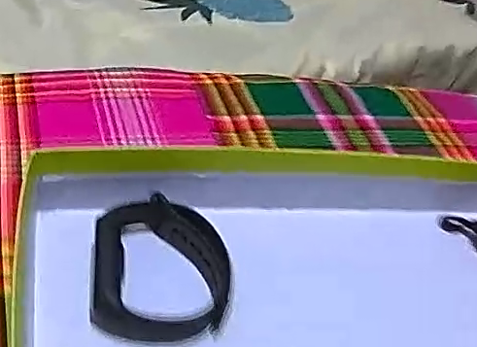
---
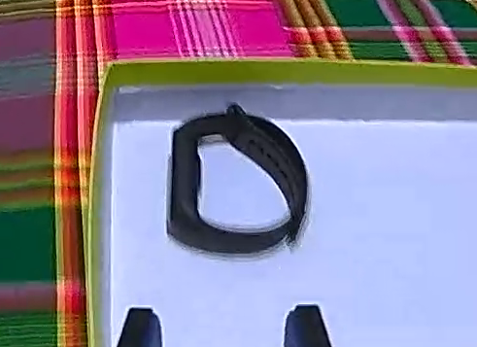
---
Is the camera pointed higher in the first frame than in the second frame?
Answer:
yes
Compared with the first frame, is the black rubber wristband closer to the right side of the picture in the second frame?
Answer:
yes
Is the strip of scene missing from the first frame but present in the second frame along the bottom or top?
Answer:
bottom
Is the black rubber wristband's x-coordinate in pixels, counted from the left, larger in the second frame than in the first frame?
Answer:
yes
